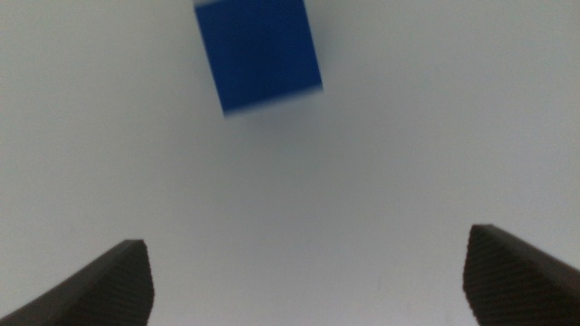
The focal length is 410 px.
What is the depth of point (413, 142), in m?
0.257
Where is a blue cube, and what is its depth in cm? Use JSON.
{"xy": [258, 54], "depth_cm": 18.9}
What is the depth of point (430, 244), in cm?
27.0
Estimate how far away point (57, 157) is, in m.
0.249
